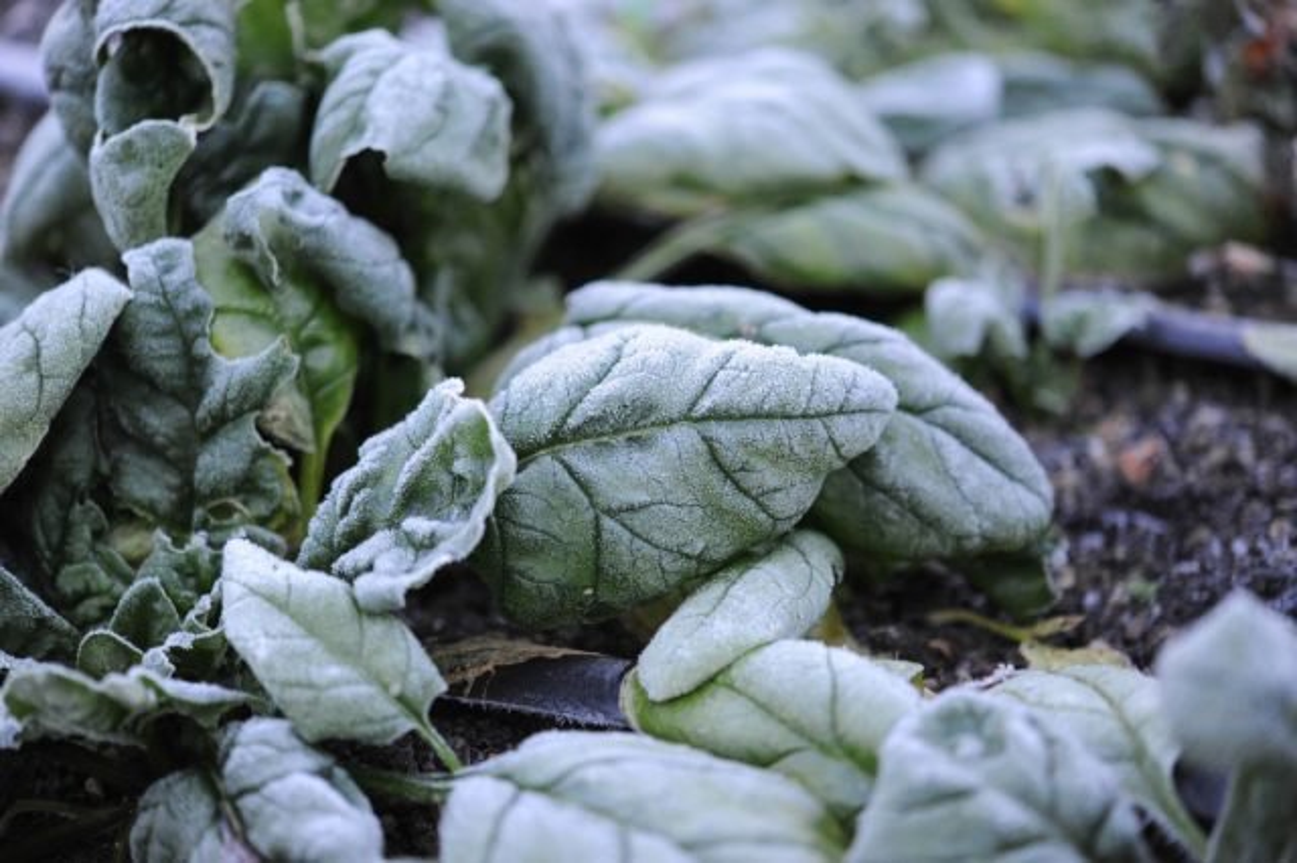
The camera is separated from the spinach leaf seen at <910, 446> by 47.0 centimetres.
